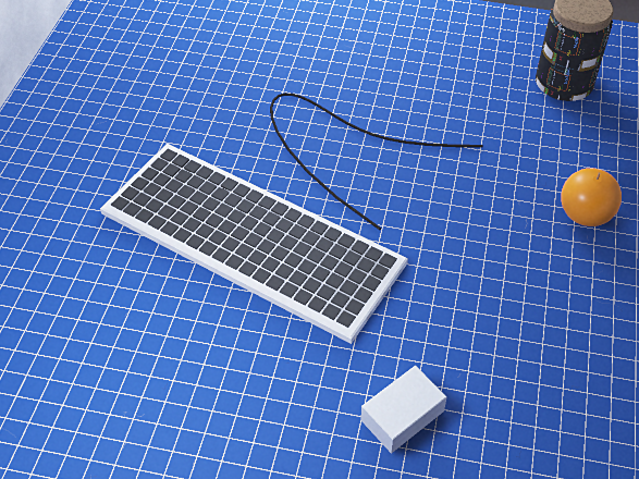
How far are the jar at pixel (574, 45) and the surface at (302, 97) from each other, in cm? 37.2
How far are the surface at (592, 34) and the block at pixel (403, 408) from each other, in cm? 56.2
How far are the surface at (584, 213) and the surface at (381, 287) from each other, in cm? 26.2
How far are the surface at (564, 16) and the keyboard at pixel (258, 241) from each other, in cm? 48.9
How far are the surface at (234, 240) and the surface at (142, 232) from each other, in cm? 11.5
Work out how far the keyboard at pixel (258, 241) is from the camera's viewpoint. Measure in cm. 106.1
